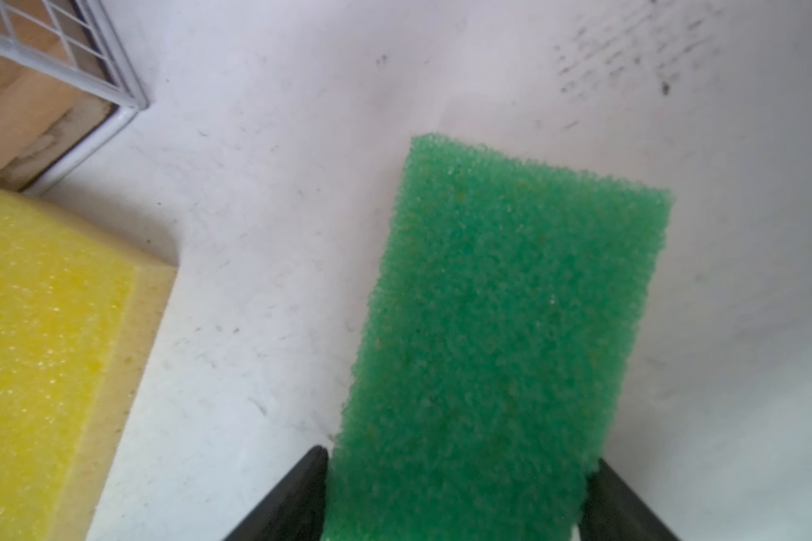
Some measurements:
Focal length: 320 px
Q: If you listed the objects in the order a Hebrew reader scans a line, which comes last, the yellow sponge at pixel (83, 288) or the green sponge at pixel (436, 504)?
A) the green sponge
B) the yellow sponge
A: B
Q: If the yellow sponge at pixel (83, 288) and the green sponge at pixel (436, 504) are sorted by x with reverse=False, which ends up last, the green sponge at pixel (436, 504) or the yellow sponge at pixel (83, 288)?
A) the green sponge
B) the yellow sponge
A: A
